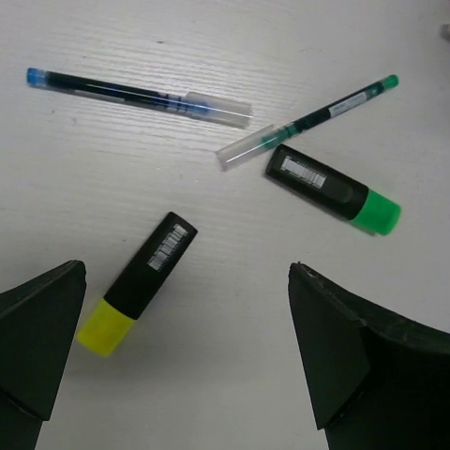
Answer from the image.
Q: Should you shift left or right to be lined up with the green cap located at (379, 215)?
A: right
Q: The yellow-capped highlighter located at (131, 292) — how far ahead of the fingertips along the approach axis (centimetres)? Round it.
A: roughly 4 cm
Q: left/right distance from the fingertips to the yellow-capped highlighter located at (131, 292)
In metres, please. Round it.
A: 0.04 m left
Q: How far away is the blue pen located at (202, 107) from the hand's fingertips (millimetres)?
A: roughly 130 mm
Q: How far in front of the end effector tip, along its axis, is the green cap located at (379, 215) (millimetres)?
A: roughly 94 mm
